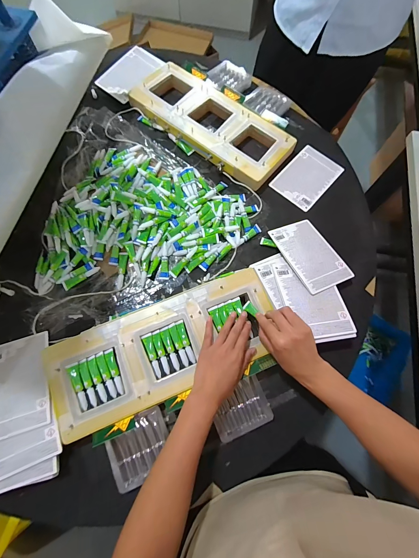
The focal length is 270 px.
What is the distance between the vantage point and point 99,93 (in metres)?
0.723

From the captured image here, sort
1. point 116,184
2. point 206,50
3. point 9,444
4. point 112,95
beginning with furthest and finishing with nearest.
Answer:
1. point 206,50
2. point 112,95
3. point 116,184
4. point 9,444

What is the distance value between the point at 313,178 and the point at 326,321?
36.9cm

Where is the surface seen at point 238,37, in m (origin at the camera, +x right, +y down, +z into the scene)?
(0.222, -1.820, 2.001)

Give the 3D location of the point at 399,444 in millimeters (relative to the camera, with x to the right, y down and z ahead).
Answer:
(260, 227, 364)

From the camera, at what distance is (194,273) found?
578 mm

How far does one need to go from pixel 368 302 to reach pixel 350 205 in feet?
0.804

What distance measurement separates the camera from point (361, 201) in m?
0.645

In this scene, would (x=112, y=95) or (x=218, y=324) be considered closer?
(x=218, y=324)

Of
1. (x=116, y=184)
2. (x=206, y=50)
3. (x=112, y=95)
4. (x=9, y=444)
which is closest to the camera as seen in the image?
(x=9, y=444)

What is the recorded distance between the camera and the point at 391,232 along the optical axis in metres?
1.399

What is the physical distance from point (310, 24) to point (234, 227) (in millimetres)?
572

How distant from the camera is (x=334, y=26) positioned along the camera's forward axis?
0.647m

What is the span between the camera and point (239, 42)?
202.4 cm

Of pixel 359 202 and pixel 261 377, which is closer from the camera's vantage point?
pixel 261 377

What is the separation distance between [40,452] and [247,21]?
104.06 inches

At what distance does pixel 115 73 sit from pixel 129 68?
0.140 ft

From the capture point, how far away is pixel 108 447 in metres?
0.450

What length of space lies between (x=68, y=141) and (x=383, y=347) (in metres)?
1.543

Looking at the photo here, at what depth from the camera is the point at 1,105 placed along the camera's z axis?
1.425 ft

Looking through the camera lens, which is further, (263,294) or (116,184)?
(116,184)

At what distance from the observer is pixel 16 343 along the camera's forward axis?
20.16 inches

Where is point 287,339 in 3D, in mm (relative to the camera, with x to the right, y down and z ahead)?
(121, 93, 411)
